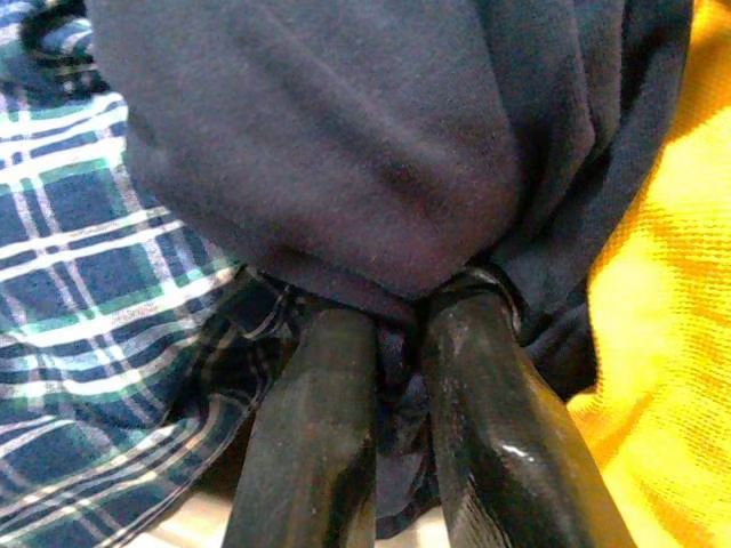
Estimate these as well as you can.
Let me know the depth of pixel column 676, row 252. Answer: 84 mm
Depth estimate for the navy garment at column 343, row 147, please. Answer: 69 mm
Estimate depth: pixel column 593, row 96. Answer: 76 mm
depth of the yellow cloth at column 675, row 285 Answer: 86 mm
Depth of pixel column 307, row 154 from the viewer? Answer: 69 mm
